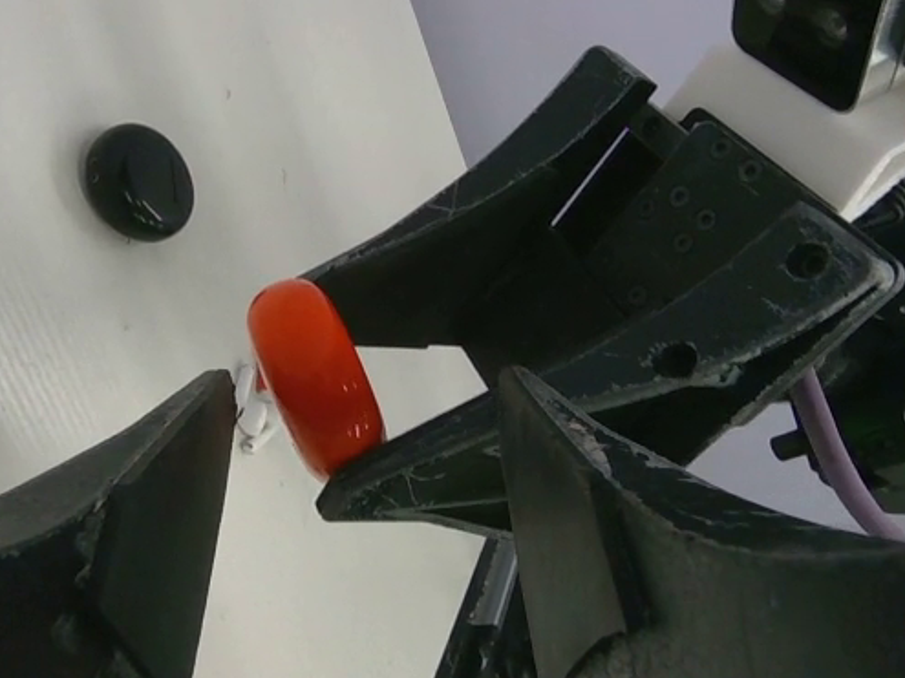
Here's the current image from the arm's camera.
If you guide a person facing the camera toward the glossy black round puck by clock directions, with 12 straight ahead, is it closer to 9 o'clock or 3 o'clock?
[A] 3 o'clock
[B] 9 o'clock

A

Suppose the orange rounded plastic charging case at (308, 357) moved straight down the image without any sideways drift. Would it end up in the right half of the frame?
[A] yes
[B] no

B

